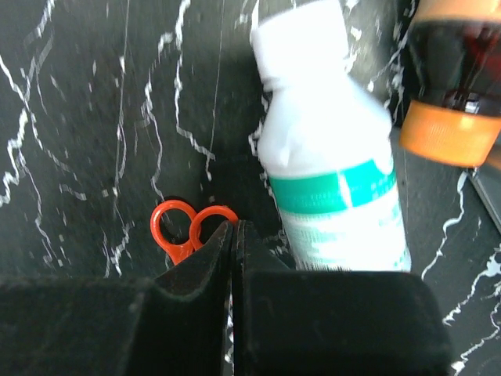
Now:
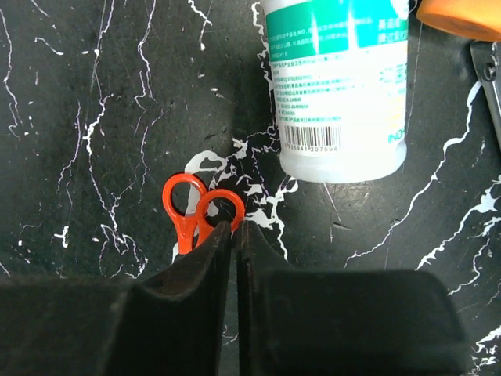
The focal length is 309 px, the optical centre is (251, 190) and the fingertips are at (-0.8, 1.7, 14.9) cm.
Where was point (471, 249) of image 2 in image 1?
[486, 307]
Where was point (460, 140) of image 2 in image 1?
[457, 220]
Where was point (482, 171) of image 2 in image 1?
[483, 242]
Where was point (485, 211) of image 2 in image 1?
[493, 274]
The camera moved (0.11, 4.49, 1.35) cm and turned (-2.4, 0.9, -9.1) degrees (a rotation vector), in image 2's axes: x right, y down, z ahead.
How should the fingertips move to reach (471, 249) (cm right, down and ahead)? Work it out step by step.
Match in image 1: (486, 307)
Lens distortion: small
With the camera's turn undone = (486, 307) rotated by (2.4, -0.9, 9.1) degrees = (455, 325)
Parallax in y = 325 - 249 = 76 px
Pixels from centre = 325 - 190 = 135 px
Depth = (focal length * move down - pixels from centre * move ahead) / parallax = (309 * 4.49 - 135 * 1.35) / 76 = (1387.41 - 182.25) / 76 = 1205.16 / 76 = 15.9 cm
Right of the camera ~ 11.5 cm
Down from the camera ~ 3.1 cm
Offset = (right, down, depth) - fingertips = (11.5, 3.1, 15.9) - (-0.8, 1.7, 14.9) = (12.3, 1.4, 1.0) cm
Between the fingers? no
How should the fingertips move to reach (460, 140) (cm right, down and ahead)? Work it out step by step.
Match in image 1: (457, 220)
Lens distortion: small
With the camera's turn undone = (457, 220) rotated by (2.4, -0.9, 9.1) degrees = (443, 238)
Parallax in y = 238 - 140 = 98 px
Pixels from centre = 238 - 190 = 48 px
Depth = (focal length * move down - pixels from centre * move ahead) / parallax = (309 * 4.49 - 48 * 1.35) / 98 = (1387.41 - 64.8) / 98 = 1322.61 / 98 = 13.5 cm
Right of the camera ~ 9.3 cm
Down from the camera ~ -2.2 cm
Offset = (right, down, depth) - fingertips = (9.3, -2.2, 13.5) - (-0.8, 1.7, 14.9) = (10.1, -3.9, -1.4) cm
Between the fingers? no
